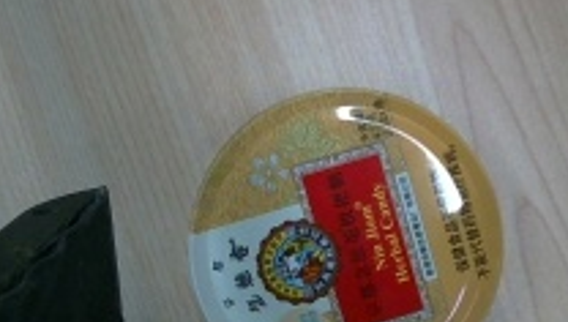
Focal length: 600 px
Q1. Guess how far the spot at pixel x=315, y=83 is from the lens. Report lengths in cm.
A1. 15.8 cm

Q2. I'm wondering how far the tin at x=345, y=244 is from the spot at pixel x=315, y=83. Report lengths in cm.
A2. 4.8 cm

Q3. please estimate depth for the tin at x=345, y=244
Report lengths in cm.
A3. 13.1 cm

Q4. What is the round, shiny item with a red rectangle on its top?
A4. It is a tin of herbal candy.

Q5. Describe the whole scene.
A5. A round gold tin of Nin Jiom Herbal Candy, with a red label and a colourful round emblem, lies on a pale wood-grain surface. A dark, angular object juts in at the lower left. The picture is slightly blurry.

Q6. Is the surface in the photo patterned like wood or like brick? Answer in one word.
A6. Wood

